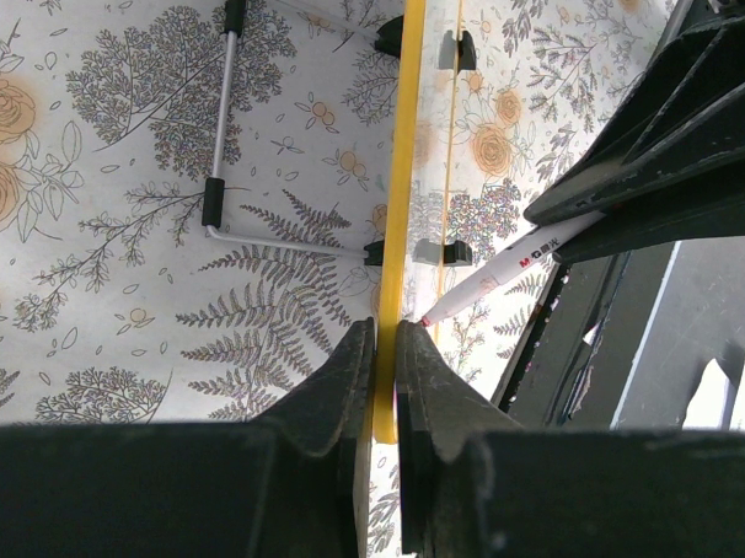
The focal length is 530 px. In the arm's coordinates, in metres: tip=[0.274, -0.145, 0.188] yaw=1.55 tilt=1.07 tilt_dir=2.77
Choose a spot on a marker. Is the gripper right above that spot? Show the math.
Marker: at (547, 237)
Where the gripper would land: (229, 326)
Offset right in the picture ≈ 0.056 m
Offset up in the picture ≈ 0.032 m
Picture right, in the arm's axes = (cos(yaw), sin(yaw)) = (cos(1.55), sin(1.55)) = (0.021, 1.000)
Picture up, in the arm's axes = (-sin(yaw), cos(yaw)) = (-1.000, 0.021)
Move = offset right × picture right + offset up × picture up = 0.056 × (0.021, 1.000) + 0.032 × (-1.000, 0.021) = (-0.031, 0.057) m
Target = tip + move = (0.274, -0.145) + (-0.031, 0.057) = (0.243, -0.088) m
Distance to move = √((-0.031)² + 0.057²) = 0.065 m
Lined up (within 0.02 m)? 0.065 ≥ 0.02, so no
